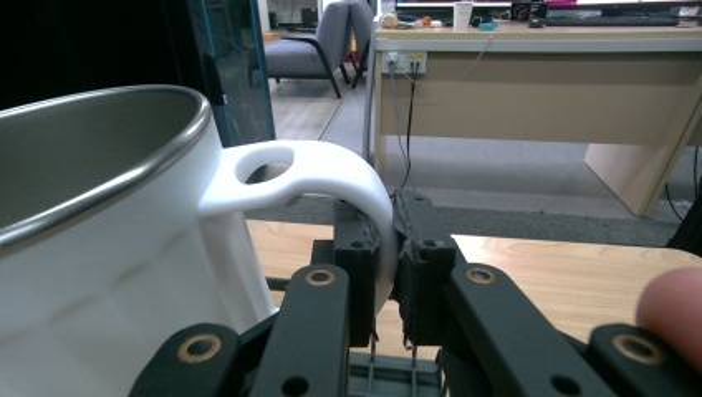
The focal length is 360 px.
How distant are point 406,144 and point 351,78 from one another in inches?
81.38

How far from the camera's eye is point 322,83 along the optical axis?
3.73 metres

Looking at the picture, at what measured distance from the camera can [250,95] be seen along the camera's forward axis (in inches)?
67.84

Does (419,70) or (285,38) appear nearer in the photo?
(419,70)

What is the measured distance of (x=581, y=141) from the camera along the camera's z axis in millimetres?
1528

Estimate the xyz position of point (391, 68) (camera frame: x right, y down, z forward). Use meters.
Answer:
(0.169, -0.525, 1.438)

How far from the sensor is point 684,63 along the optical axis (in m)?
1.33

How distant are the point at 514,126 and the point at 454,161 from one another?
0.68 meters

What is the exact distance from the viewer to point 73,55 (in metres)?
1.10

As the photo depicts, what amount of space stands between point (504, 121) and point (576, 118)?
0.29 metres

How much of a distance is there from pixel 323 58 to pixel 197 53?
202.1cm

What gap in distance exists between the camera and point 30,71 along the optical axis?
1053 millimetres

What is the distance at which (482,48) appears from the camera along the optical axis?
135.2cm

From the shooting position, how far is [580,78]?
4.576ft

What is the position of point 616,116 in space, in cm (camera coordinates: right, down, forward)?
(109.4, -34.0, 145.8)

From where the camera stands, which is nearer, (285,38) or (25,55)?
(25,55)

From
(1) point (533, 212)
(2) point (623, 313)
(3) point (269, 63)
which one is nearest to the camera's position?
(2) point (623, 313)

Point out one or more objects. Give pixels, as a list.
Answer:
- handle [331, 176]
